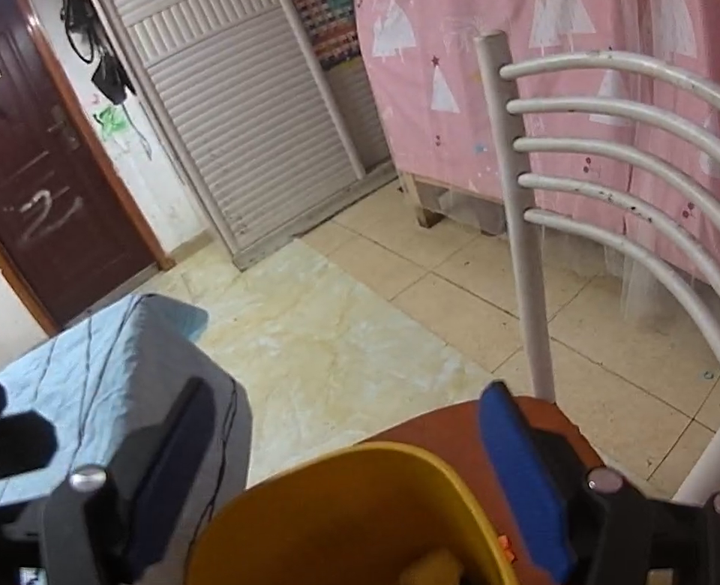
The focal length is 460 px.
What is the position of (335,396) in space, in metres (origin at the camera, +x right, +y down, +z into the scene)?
(-0.068, 0.295, 1.288)

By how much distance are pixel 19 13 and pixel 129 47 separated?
0.994 metres

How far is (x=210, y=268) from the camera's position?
228.2cm

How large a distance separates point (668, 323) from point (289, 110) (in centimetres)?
171.7

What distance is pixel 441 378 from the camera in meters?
1.205

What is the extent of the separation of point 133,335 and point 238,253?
5.859ft

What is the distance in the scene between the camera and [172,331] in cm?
42.1

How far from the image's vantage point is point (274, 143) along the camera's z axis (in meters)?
1.977

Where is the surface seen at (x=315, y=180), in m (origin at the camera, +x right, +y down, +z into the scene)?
(-0.210, -0.531, 2.142)

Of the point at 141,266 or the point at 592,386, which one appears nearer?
the point at 592,386

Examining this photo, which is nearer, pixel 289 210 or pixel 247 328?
pixel 247 328

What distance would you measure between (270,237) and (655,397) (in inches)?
68.36

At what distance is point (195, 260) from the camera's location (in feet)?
8.049

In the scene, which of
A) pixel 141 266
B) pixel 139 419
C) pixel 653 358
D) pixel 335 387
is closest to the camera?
pixel 139 419

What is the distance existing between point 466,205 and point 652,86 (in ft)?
3.072

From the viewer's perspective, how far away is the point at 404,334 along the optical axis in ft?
4.562

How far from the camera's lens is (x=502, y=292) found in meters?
1.376

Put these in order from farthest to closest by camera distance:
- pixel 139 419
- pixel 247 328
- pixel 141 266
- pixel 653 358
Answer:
pixel 141 266 → pixel 247 328 → pixel 653 358 → pixel 139 419

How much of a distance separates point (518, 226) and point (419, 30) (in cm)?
106.0

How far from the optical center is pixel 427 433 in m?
0.579

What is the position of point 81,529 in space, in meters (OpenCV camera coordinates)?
(-0.045, 0.039, 0.058)

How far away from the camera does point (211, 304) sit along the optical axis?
6.513 feet

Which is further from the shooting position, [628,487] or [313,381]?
[313,381]
